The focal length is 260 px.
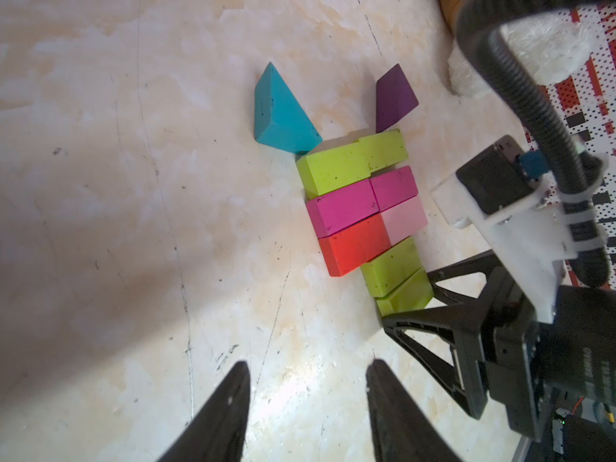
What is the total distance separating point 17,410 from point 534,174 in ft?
0.844

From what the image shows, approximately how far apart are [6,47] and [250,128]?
0.400ft

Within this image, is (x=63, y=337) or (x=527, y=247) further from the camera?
(x=527, y=247)

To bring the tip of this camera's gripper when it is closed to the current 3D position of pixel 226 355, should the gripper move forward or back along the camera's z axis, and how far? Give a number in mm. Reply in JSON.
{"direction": "forward", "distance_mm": 62}

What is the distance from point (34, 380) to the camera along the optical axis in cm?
11.5

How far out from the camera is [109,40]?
0.147m

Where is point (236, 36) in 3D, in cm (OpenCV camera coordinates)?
(-5.3, -13.4, 19.0)

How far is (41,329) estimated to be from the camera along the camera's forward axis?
0.118 meters

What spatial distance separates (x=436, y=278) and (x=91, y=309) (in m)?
0.252

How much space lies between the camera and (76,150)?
0.133m

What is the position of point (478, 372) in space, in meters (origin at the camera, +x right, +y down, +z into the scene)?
(0.096, 0.074, 0.147)

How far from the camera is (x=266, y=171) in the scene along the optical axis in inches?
7.41

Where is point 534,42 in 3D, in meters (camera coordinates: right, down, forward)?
(0.294, -0.229, 0.333)

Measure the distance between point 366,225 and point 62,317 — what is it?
191 mm

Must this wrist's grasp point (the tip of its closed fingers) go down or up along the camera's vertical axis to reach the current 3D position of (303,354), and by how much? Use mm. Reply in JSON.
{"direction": "down", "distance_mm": 32}

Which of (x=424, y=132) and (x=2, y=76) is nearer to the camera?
(x=2, y=76)

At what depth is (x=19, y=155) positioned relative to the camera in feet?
0.399

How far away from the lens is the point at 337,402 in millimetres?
193

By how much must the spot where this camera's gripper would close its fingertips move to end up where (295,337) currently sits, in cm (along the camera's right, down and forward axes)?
(-0.9, 2.0, 8.7)

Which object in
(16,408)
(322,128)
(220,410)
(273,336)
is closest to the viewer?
(220,410)

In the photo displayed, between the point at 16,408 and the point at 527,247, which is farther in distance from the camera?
the point at 527,247

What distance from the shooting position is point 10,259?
116 mm

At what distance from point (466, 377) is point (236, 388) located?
0.139 metres

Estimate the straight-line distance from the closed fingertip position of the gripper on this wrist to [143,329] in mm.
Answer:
97

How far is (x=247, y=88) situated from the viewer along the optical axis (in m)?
0.189

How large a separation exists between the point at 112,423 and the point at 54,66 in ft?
0.558

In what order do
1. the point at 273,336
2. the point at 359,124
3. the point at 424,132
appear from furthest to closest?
the point at 424,132, the point at 359,124, the point at 273,336
